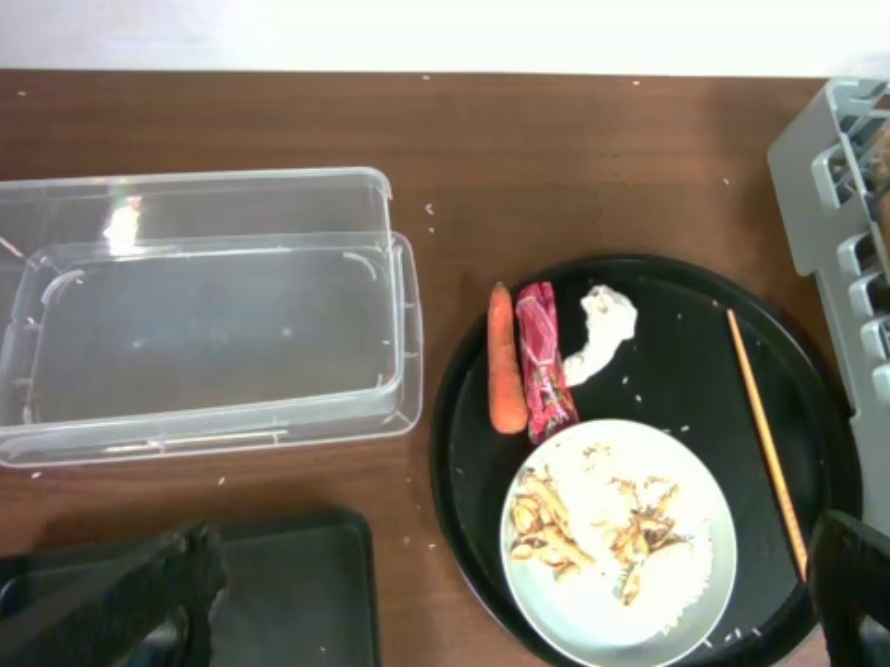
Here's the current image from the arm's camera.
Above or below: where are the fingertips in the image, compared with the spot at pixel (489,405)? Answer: below
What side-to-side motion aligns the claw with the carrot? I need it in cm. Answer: 1.3 centimeters to the left
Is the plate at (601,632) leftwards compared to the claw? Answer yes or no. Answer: no
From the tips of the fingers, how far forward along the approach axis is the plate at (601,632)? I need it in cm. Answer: 23.6 centimeters
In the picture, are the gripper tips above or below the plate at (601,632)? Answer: above
